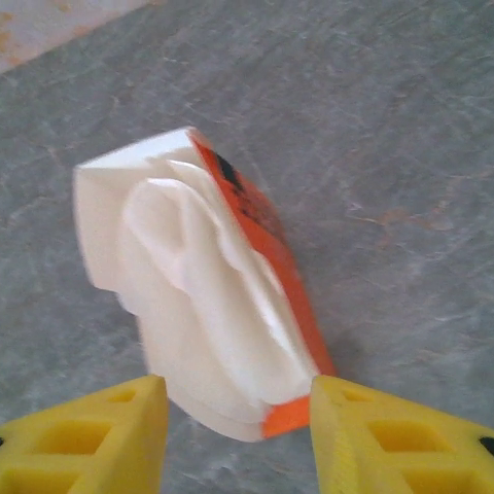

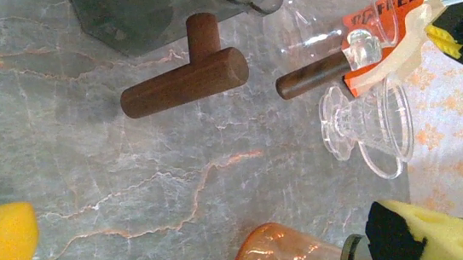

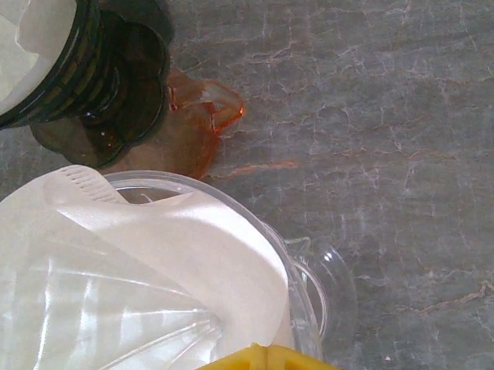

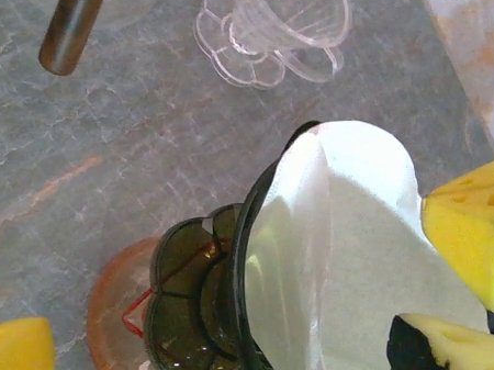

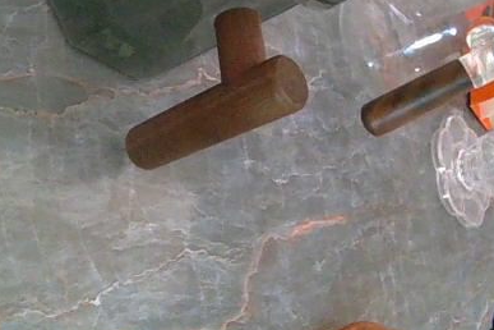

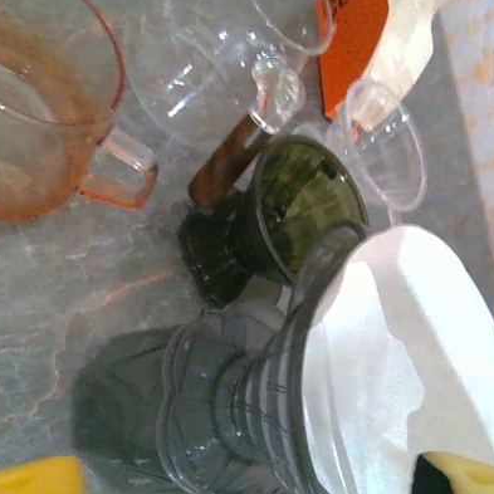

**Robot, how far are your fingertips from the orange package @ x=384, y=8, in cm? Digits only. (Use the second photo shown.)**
33.1

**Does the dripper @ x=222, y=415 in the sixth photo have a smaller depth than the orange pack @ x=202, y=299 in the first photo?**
no

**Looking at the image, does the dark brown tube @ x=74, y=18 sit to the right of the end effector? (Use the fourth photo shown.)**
no

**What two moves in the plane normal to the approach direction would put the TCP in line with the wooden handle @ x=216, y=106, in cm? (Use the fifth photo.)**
0.9 left and 0.8 up

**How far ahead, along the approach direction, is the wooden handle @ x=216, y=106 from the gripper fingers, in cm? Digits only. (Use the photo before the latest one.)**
8.8

